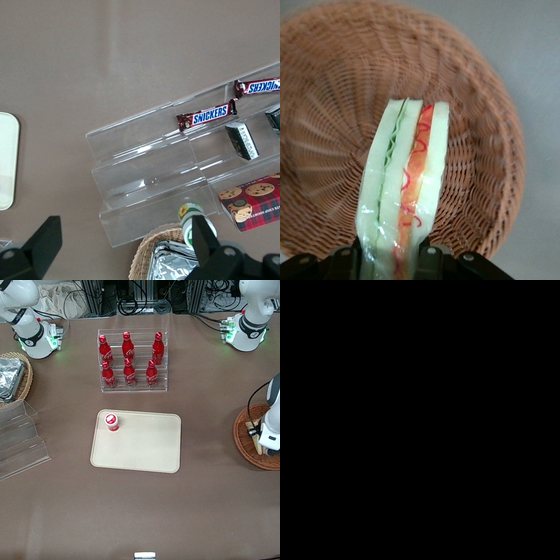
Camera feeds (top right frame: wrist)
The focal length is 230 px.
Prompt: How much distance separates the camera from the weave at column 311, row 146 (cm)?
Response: 25.9

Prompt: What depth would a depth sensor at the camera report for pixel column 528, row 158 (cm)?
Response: 23.1

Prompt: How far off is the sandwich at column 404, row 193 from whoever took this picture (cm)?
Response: 13.6

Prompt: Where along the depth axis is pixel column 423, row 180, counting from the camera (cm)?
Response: 14.2

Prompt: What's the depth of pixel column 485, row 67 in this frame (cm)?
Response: 17.0

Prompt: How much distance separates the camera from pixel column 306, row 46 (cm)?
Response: 21.3

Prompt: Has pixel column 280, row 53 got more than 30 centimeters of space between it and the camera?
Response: No.

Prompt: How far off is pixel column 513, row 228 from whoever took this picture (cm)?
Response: 25.1

